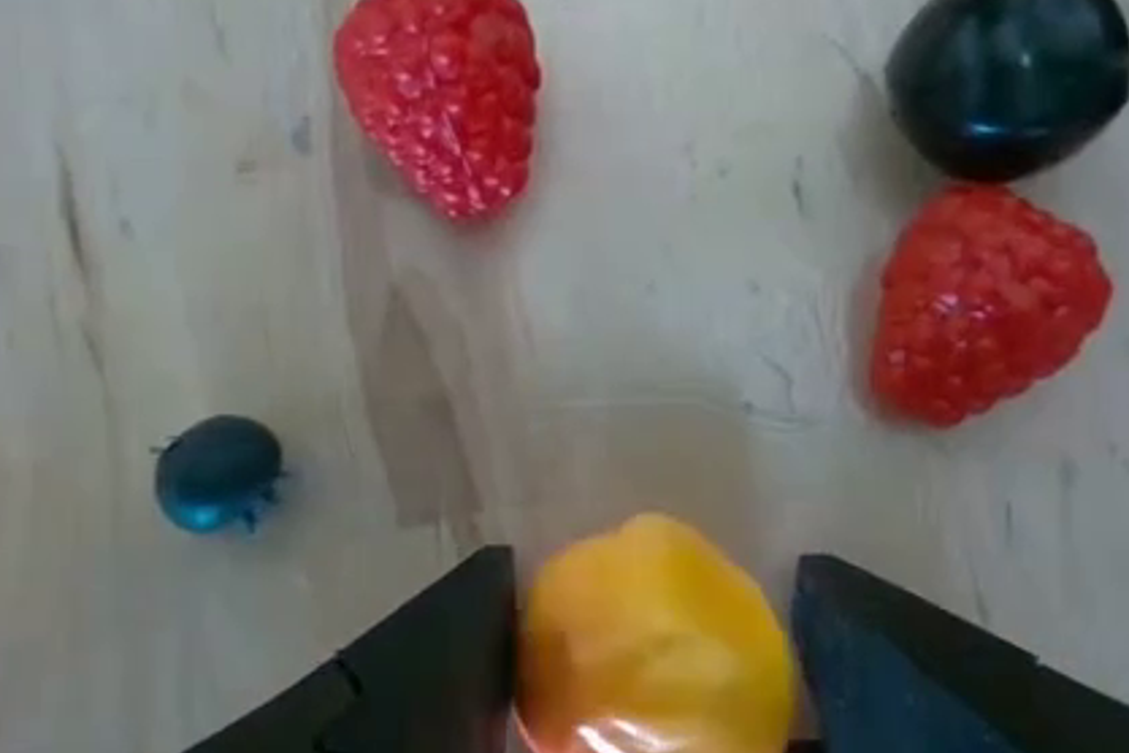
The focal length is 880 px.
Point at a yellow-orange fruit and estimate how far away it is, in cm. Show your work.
Location: (653, 670)
Edge pixels: (521, 729), (778, 615)
Size in pixels = √((778 - 521)² + (729 - 615)²) = 281 px
Physical size ≈ 3.1 cm
Distance from the camera = focal length · physical size / size in pixels = 880 · 3.1 / 281 = 9.7 cm
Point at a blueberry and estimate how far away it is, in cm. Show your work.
Location: (220, 472)
Edge pixels: (155, 474), (285, 474)
Size in pixels = 285 - 155 = 130 px
Physical size ≈ 1.5 cm
Distance from the camera = focal length · physical size / size in pixels = 880 · 1.5 / 130 = 10.2 cm
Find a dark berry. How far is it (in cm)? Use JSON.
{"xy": [1011, 66], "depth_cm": 9.0}
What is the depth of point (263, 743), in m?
0.061
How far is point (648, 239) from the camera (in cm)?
11.0
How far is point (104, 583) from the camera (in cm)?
11.3
